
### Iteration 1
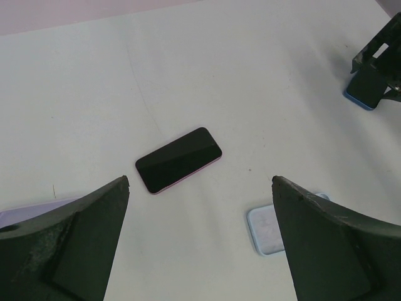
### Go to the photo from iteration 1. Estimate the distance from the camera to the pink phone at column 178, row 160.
Along the camera's viewing axis, the pink phone at column 178, row 160 is 43.7 centimetres out.

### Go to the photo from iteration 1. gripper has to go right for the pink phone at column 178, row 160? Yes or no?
No.


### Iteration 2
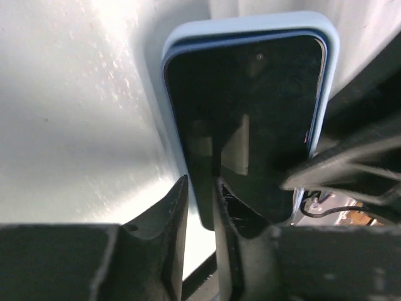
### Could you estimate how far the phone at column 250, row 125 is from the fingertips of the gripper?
Right now, the phone at column 250, row 125 is 4.7 centimetres from the gripper tips.


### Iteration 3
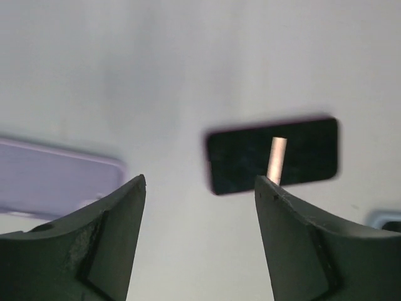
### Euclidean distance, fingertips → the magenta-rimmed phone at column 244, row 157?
The distance from the fingertips to the magenta-rimmed phone at column 244, row 157 is 12.0 centimetres.


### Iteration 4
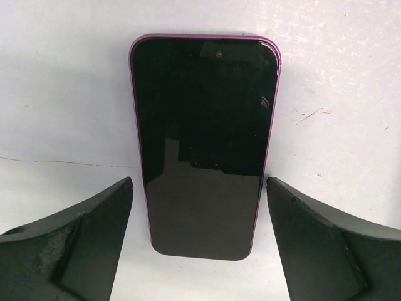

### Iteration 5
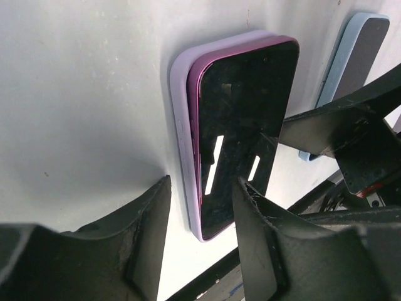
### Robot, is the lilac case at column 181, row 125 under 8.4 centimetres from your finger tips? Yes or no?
Yes.


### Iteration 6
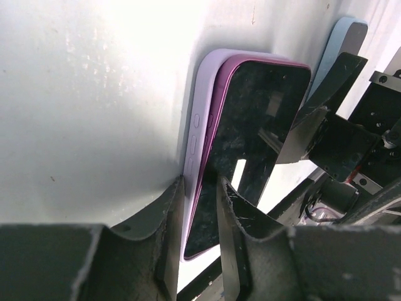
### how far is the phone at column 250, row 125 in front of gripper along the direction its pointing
Ignoring sideways offset, the phone at column 250, row 125 is ahead of the fingertips along the gripper's pointing direction by 2.3 centimetres.

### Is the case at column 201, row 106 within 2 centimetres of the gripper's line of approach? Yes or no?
No.

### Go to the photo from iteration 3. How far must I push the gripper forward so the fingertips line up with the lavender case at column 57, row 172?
Projected onto the approach axis, the distance from the fingertips to the lavender case at column 57, row 172 comes to 6.0 centimetres.

